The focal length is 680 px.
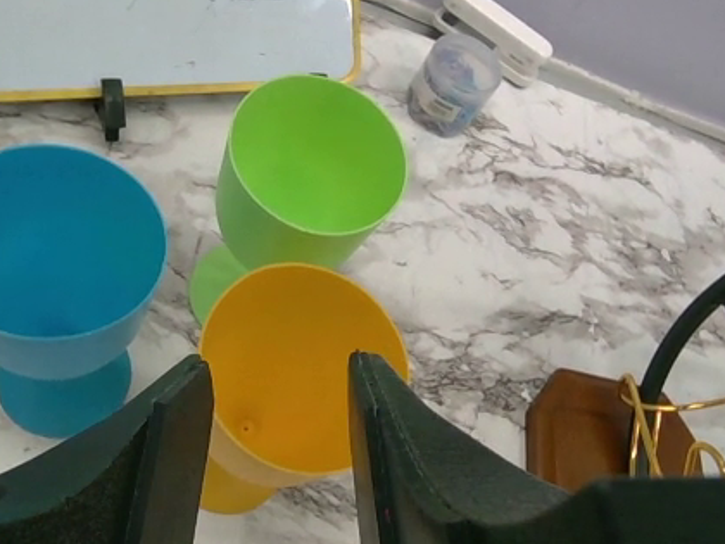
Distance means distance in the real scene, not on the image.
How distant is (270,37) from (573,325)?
0.308m

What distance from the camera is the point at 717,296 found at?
1.382 feet

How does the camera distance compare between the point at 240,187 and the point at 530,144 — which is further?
the point at 530,144

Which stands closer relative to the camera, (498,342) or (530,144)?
(498,342)

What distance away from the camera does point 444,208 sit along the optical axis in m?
0.525

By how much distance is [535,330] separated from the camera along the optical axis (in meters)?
0.506

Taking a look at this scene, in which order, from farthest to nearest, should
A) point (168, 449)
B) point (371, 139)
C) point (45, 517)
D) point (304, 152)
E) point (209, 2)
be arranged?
1. point (209, 2)
2. point (304, 152)
3. point (371, 139)
4. point (168, 449)
5. point (45, 517)

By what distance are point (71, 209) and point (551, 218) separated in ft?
1.288

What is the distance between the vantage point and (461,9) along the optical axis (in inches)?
23.26

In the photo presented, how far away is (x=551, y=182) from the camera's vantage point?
0.578 m

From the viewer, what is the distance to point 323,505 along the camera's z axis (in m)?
0.397

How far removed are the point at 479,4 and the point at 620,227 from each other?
22.3 cm

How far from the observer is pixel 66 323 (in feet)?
1.081

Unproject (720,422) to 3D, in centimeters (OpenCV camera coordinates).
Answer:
(27.2, 11.5, 53.2)

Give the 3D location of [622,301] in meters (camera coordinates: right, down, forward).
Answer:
(0.204, 0.023, 0.549)

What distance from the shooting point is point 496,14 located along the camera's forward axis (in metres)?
0.587

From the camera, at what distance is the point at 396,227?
1.643 feet

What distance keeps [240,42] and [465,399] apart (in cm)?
28.9

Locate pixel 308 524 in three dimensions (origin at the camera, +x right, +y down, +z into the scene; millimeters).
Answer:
(-32, 147, 389)

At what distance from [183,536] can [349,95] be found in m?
0.245

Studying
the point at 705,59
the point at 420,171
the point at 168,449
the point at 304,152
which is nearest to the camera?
the point at 168,449

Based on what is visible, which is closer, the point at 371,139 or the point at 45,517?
the point at 45,517

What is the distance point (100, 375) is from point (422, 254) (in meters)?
0.239
